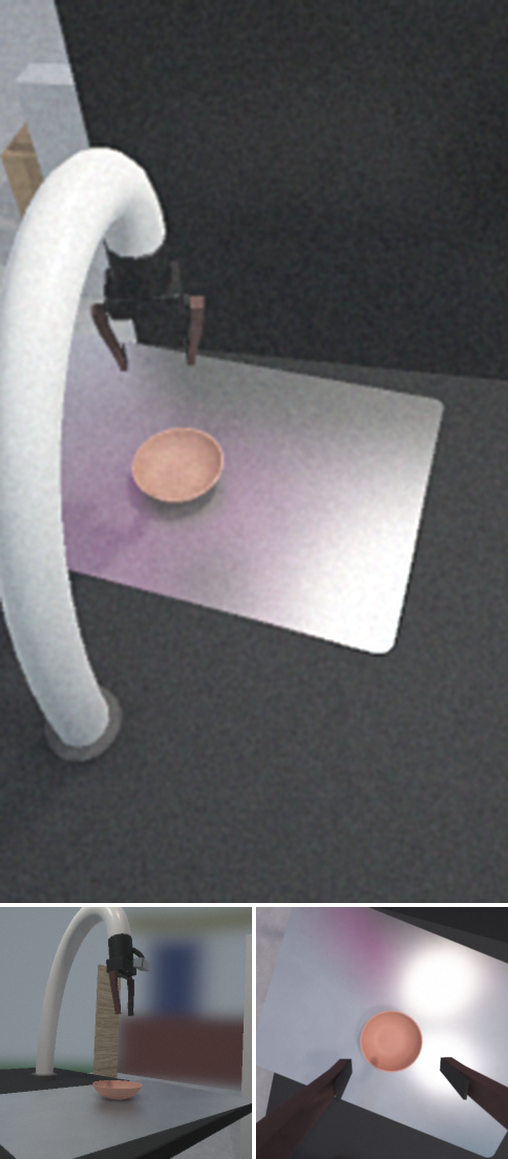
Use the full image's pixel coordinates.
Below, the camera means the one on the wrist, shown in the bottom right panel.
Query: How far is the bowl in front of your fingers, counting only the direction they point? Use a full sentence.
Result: The fingertips would draw level with the bowl after a forward move of 21.5 cm.
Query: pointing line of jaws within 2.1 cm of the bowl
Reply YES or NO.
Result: NO
